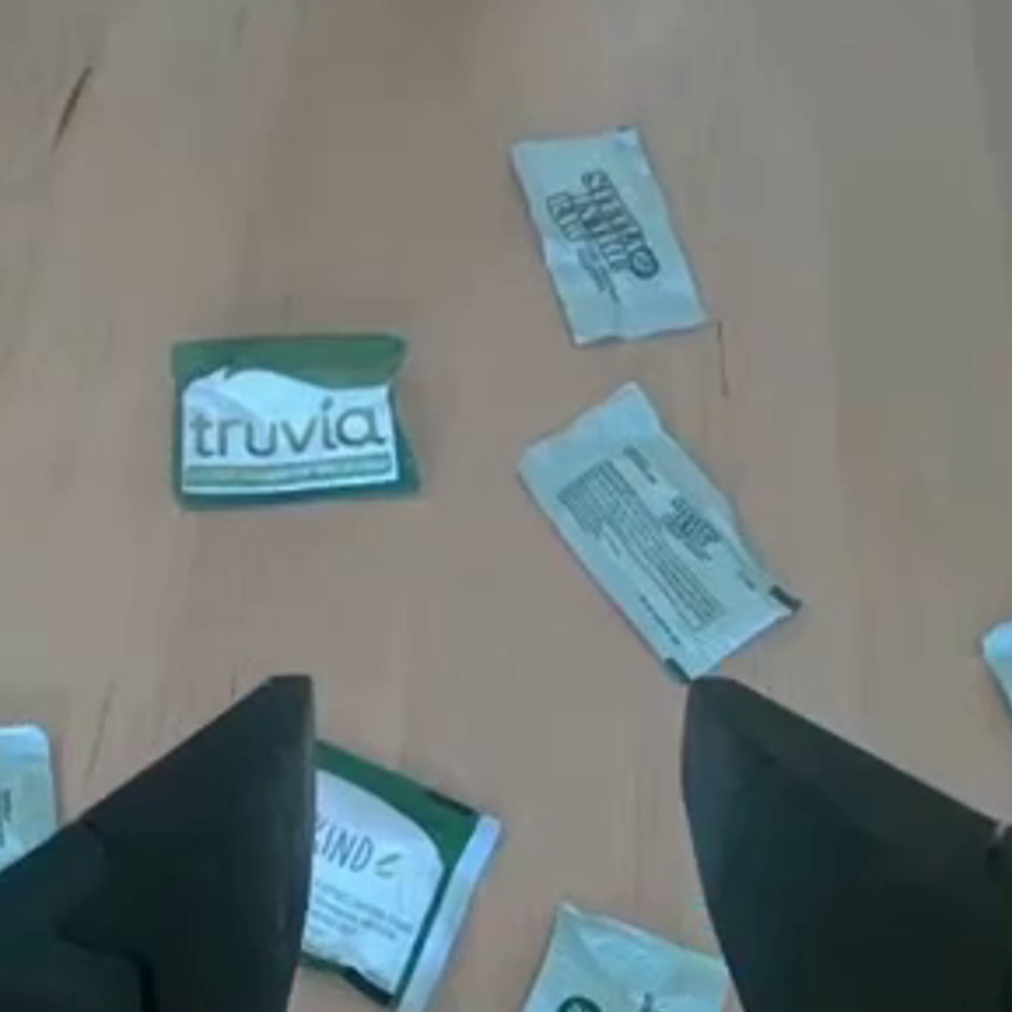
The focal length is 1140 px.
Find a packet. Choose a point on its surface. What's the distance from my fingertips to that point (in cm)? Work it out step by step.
Where the fingertips would meet: pixel (492, 749), depth ≈ 10.9 cm
Packet: pixel (393, 877), depth ≈ 21.0 cm
Ahead = object depth - fingertip depth = 21.0 - 10.9 = 10.1 cm
Right of the fingertips ≈ -0.8 cm
Down from the fingertips ≈ 4.1 cm
Distance = sqrt(ahead^2 + right^2 + down^2) = sqrt(10.1^2 + (-0.8)^2 + 4.1^2) = 10.9 cm
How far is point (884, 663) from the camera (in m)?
0.236
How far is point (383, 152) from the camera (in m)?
0.286
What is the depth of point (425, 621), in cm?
23.4
